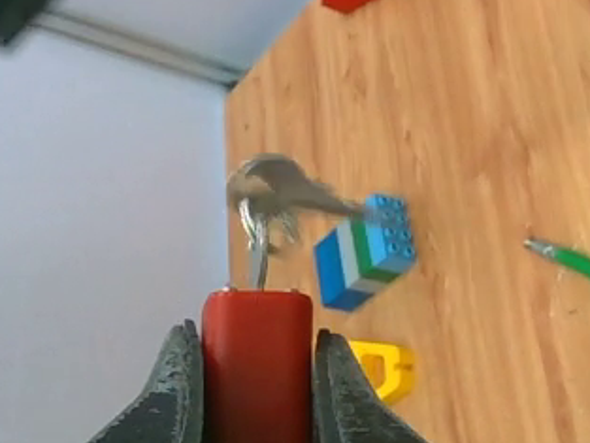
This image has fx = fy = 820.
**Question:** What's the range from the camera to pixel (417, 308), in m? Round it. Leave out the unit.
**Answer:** 0.67

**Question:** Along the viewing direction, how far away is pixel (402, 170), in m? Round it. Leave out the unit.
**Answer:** 0.72

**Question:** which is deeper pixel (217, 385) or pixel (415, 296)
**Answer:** pixel (415, 296)

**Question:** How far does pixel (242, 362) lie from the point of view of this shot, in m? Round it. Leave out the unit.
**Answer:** 0.12

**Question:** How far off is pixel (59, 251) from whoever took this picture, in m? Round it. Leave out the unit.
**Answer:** 0.89

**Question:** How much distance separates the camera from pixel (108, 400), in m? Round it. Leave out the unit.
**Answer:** 0.85

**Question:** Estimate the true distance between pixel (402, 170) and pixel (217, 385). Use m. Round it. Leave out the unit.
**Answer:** 0.62

